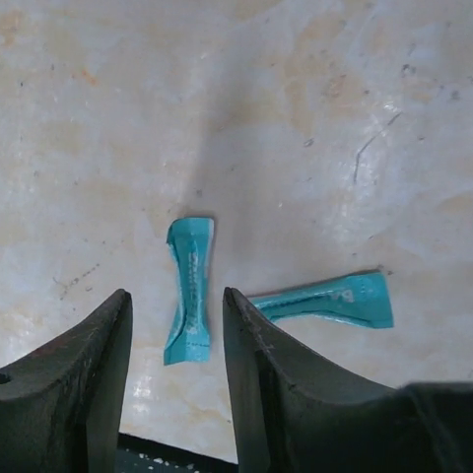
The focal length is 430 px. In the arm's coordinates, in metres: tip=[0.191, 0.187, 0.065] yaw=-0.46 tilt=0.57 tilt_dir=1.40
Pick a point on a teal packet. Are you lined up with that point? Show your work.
Teal packet: at (192, 231)
Spot straight below the gripper: (199, 249)
Gap right in the picture ≈ -0.003 m
Gap up in the picture ≈ 0.009 m
Picture right, in the arm's axes = (cos(yaw), sin(yaw)) = (cos(-0.46), sin(-0.46)) = (0.896, -0.444)
Picture up, in the arm's axes = (-sin(yaw), cos(yaw)) = (0.444, 0.896)
Move = gap right · picture right + gap up · picture up = -0.003 · (0.896, -0.444) + 0.009 · (0.444, 0.896) = (0.001, 0.009) m
New position = tip + move = (0.191, 0.187) + (0.001, 0.009) = (0.192, 0.196) m
Distance to move = √(0.001² + 0.009²) = 0.009 m
Lined up (within 0.02 m)? 0.009 < 0.02, so yes
